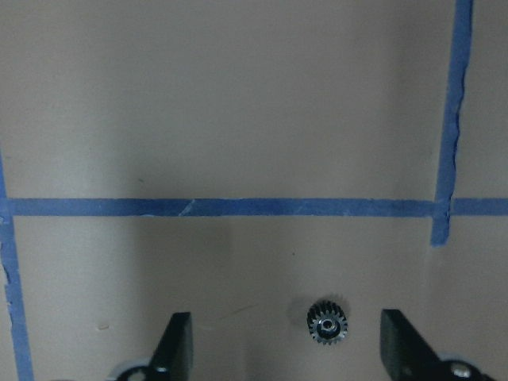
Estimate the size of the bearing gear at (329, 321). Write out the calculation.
Actual size ≈ 2.0 cm
Edges: (309, 328), (345, 316)
Size in pixels = √((345 − 309)² + (328 − 316)²) = 38 px
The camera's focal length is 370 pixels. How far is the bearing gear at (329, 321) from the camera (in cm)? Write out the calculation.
Distance from the camera = focal length × actual size / size in pixels = 370 × 2.0 / 38 = 19.5 cm
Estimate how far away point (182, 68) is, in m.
0.16
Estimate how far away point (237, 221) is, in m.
0.18
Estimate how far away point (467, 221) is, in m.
0.18
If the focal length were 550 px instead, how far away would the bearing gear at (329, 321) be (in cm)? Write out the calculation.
Distance from the camera = focal length × actual size / size in pixels = 550 × 2.0 / 38 = 28.9 cm
